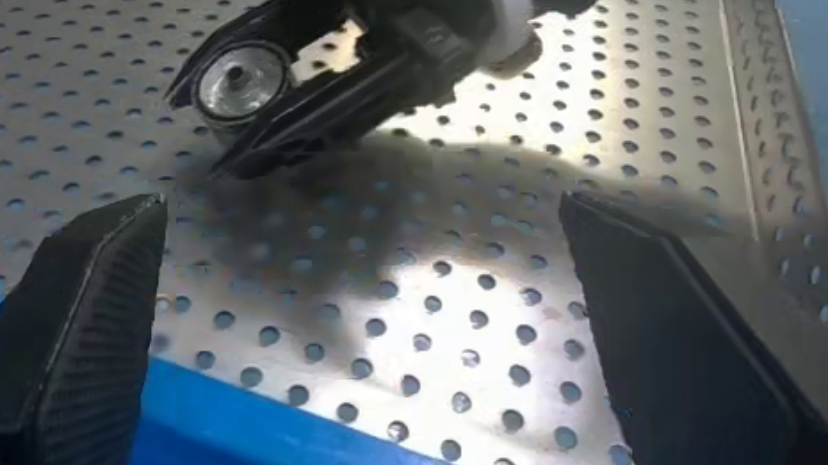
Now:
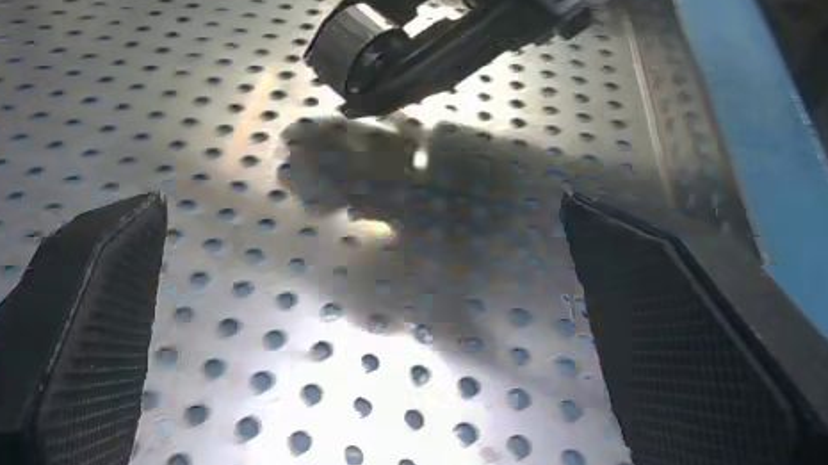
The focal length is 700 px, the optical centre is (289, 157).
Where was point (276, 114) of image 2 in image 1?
hidden
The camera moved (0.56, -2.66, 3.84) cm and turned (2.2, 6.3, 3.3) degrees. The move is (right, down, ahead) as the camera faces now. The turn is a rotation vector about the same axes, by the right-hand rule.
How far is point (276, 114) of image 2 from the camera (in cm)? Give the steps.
In image 1: hidden, so can't triangulate
Depth by eye ≈ 29.3 cm
